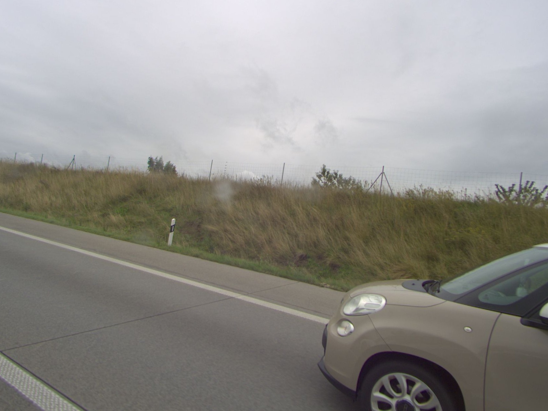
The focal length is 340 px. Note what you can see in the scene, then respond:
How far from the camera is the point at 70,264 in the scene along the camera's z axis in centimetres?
684

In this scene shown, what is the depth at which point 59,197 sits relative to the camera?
22.7m

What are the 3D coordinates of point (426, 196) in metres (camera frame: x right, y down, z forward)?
(6.37, -0.38, 14.50)

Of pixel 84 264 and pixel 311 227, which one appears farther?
pixel 311 227

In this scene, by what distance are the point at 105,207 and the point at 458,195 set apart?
18976mm

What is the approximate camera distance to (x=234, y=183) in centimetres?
1923

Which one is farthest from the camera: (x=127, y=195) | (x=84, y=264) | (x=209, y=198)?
(x=127, y=195)

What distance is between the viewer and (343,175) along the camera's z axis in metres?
24.6

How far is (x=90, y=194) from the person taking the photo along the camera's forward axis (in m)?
22.0

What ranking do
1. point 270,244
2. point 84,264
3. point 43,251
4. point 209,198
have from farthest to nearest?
point 209,198
point 270,244
point 43,251
point 84,264

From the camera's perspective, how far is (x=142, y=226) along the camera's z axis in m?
17.6

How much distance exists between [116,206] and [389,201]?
15708mm

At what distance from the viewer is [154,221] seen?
17.8 metres

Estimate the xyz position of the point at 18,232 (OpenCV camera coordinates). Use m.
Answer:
(-8.09, 0.83, 10.25)

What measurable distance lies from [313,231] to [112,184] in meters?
15.6

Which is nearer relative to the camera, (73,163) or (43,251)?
(43,251)

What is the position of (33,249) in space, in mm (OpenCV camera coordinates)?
(-5812, 1024, 7851)

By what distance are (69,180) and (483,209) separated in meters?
26.4

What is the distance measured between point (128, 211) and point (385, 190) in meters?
14.1

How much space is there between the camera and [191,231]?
649 inches

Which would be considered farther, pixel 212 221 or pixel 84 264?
pixel 212 221

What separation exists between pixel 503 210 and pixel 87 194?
22.8m

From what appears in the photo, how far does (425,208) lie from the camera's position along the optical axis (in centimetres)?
1400
